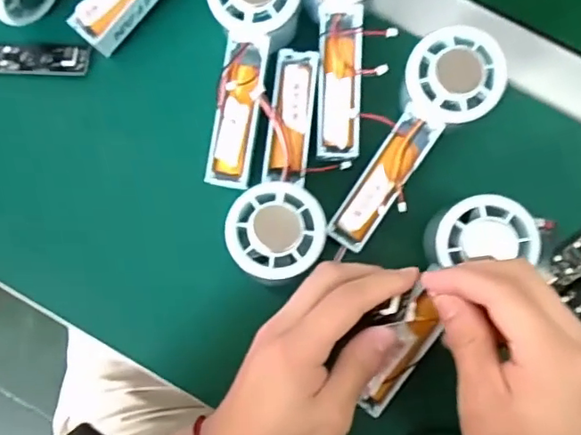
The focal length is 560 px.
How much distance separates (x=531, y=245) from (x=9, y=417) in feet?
5.059

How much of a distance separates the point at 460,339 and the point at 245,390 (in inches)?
4.63

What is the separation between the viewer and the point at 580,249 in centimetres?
38.5

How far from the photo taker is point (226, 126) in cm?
35.9

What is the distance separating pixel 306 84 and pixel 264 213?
9.5 centimetres

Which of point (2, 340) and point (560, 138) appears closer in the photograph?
point (560, 138)

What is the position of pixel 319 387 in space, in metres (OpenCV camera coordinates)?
(0.015, 0.089, 0.296)

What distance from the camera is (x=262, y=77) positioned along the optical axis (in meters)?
0.362

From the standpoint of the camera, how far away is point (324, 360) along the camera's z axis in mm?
296

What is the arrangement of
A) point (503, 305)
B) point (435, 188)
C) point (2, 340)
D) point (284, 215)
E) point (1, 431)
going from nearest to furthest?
point (503, 305) → point (284, 215) → point (435, 188) → point (2, 340) → point (1, 431)

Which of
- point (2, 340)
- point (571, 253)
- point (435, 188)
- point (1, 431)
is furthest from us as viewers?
point (1, 431)

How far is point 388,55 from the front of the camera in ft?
1.220

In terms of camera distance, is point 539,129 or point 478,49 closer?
point 478,49

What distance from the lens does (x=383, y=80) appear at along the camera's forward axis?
14.59 inches

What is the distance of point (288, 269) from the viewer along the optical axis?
1.080 feet

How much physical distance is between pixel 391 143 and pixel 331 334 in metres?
0.133

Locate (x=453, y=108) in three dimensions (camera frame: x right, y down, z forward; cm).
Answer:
(10.0, -6.7, 35.1)

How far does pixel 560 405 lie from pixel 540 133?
0.221m

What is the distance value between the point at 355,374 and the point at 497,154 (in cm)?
21.3

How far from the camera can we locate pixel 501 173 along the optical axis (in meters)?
0.426

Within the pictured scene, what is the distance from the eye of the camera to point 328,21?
14.56 inches

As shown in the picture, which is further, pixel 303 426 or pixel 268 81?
pixel 268 81

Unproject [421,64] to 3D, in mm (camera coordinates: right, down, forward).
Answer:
(80, -93, 347)
